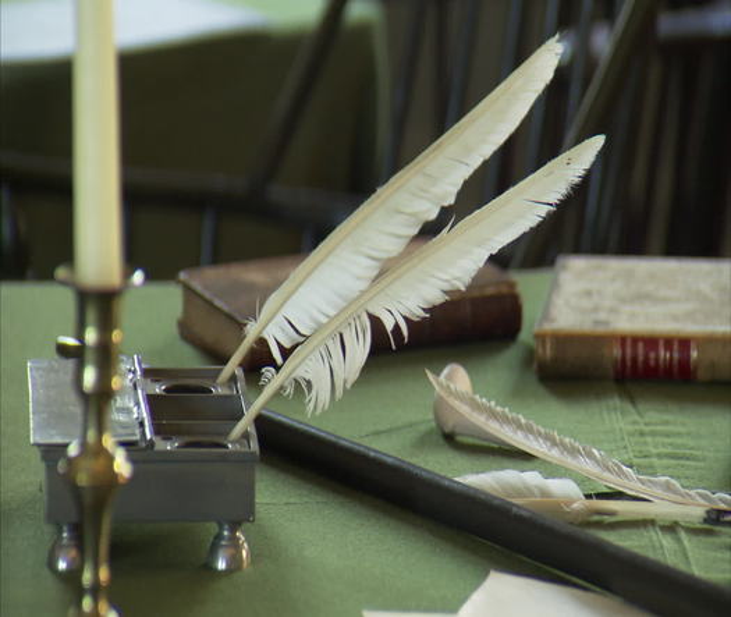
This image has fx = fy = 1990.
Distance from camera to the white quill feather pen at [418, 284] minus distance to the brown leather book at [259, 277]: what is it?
approximately -0.31 m
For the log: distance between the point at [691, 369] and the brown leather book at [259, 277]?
approximately 0.30 m
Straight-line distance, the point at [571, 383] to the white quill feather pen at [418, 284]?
approximately 0.28 m
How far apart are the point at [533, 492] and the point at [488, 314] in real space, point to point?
approximately 0.33 m
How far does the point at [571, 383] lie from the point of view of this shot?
approximately 1.30 m
